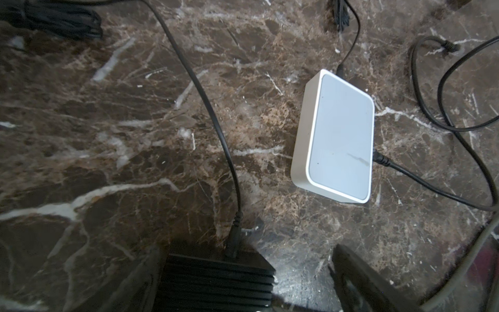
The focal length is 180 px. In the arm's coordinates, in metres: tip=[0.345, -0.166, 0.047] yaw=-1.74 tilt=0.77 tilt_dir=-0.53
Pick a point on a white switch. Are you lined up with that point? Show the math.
White switch: at (340, 135)
Going straight down, the gripper lands at: (234, 247)
Offset right in the picture ≈ 0.095 m
Offset up in the picture ≈ 0.081 m
Picture right, in the arm's axes = (cos(yaw), sin(yaw)) = (cos(-1.74), sin(-1.74)) = (-0.168, -0.986)
Picture up, in the arm's axes = (-sin(yaw), cos(yaw)) = (0.986, -0.168)
Move = offset right × picture right + offset up × picture up = 0.095 × (-0.168, -0.986) + 0.081 × (0.986, -0.168) = (0.064, -0.107) m
New position = tip + move = (0.345, -0.166) + (0.064, -0.107) = (0.409, -0.273) m
Length of the move = √(0.064² + (-0.107)²) = 0.125 m
Lined up (within 0.02 m)? 0.125 ≥ 0.02, so no
